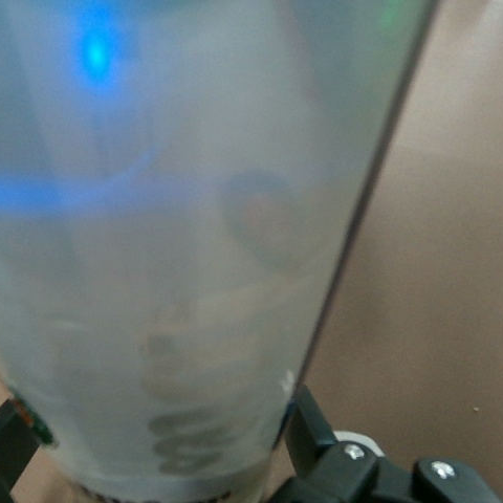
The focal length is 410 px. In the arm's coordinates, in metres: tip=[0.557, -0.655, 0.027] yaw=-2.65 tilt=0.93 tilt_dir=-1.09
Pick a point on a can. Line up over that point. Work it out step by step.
Can: pixel (156, 261)
Spot straight below the gripper: (166, 409)
Gap right in the picture ≈ 0.000 m
Gap up in the picture ≈ 0.009 m
Picture right, in the arm's axes = (cos(yaw), sin(yaw)) = (cos(-2.65), sin(-2.65)) = (-0.882, -0.472)
Picture up, in the arm's axes = (-sin(yaw), cos(yaw)) = (0.472, -0.882)
Move = gap right × picture right + gap up × picture up = 0.000 × (-0.882, -0.472) + 0.009 × (0.472, -0.882) = (0.004, -0.008) m
New position = tip + move = (0.557, -0.655) + (0.004, -0.008) = (0.561, -0.663) m
Length of the move = √(0.004² + (-0.008)²) = 0.009 m
Lined up already (within 0.02 m)? 0.009 < 0.02, so yes
